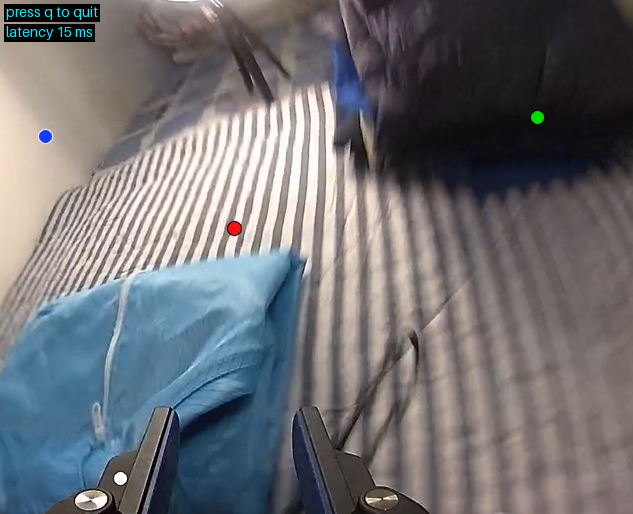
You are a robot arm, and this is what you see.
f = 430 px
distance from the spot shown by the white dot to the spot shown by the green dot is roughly 38.5 centimetres
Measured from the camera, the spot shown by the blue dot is 76.7 centimetres away.
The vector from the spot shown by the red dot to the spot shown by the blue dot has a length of 61.1 centimetres.
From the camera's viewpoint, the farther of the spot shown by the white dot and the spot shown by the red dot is the spot shown by the red dot.
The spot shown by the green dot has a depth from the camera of 32.6 centimetres.
